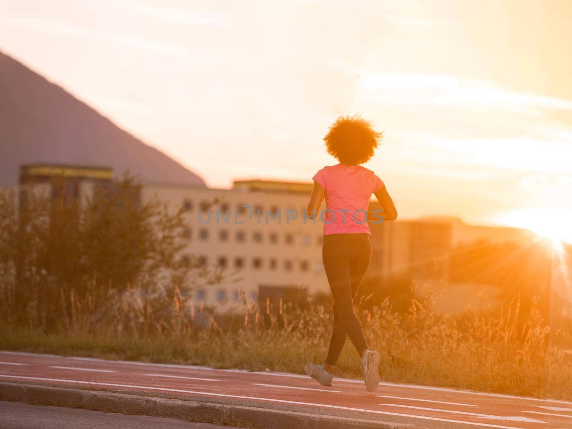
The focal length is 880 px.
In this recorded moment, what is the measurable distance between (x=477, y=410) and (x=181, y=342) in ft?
17.6

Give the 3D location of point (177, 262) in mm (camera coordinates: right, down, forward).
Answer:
(-2154, 944, 17462)

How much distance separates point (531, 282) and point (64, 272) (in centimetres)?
2202

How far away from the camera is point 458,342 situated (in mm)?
10343

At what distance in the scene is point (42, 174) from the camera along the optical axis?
72.6 feet

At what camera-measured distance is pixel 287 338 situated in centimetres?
1125

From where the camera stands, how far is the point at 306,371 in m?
7.96

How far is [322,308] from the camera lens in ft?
37.8

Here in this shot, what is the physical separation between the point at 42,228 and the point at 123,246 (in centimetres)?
156

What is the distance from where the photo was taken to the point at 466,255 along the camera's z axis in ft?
224

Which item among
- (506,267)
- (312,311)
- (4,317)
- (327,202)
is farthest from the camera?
(506,267)

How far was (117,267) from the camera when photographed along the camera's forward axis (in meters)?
16.6

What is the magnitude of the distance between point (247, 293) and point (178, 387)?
19.9 feet

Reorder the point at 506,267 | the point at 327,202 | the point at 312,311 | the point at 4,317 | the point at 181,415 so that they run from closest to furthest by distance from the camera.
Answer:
the point at 181,415 → the point at 327,202 → the point at 312,311 → the point at 4,317 → the point at 506,267

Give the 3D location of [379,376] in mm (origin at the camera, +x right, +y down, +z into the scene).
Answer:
(847, 1463, 7942)

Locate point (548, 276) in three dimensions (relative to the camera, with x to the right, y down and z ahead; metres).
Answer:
(9.26, 2.20, 30.98)

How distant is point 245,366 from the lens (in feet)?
32.3

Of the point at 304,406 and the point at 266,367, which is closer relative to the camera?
the point at 304,406

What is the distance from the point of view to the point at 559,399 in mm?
8021

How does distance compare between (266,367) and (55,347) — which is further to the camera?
(55,347)

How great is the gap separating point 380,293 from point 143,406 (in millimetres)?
36392

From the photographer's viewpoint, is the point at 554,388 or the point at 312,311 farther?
the point at 312,311

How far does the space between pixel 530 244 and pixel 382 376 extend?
4103 centimetres
